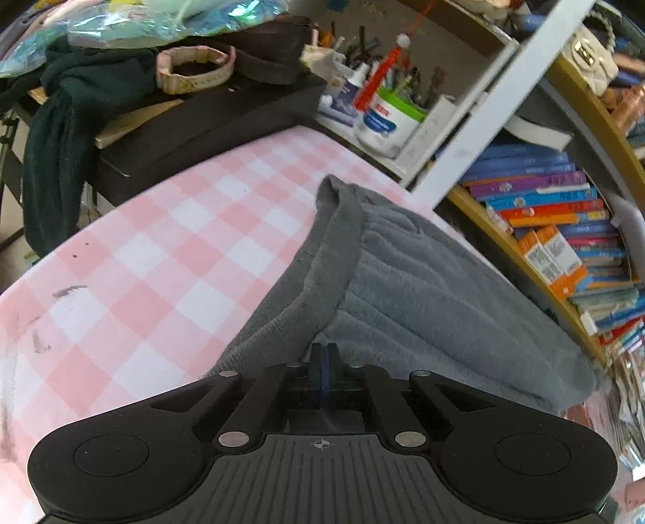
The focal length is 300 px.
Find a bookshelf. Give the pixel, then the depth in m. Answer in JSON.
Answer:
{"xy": [556, 226], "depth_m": 0.413}

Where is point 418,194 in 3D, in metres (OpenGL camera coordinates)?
(0.136, 0.121, -0.402)

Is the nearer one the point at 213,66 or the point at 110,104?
the point at 110,104

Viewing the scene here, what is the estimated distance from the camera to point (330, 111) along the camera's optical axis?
444 mm

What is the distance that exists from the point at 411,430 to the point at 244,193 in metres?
0.209

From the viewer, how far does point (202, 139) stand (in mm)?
214

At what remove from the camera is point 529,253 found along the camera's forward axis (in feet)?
1.357

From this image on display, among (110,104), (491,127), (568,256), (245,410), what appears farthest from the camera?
(568,256)

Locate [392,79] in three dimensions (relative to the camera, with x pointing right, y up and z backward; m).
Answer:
(0.121, 0.349, -0.436)

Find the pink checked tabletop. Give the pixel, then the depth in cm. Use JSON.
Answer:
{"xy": [169, 242], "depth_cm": 16.3}

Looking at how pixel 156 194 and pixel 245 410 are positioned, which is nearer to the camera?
pixel 245 410

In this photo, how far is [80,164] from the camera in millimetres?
159

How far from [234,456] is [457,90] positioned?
65.2 cm

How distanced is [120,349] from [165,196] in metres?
0.114

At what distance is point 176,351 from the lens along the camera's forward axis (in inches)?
5.03

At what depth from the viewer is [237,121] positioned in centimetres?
24.0

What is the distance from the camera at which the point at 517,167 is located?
396 mm

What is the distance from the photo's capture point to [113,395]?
99 millimetres

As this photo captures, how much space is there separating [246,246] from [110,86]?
170 mm
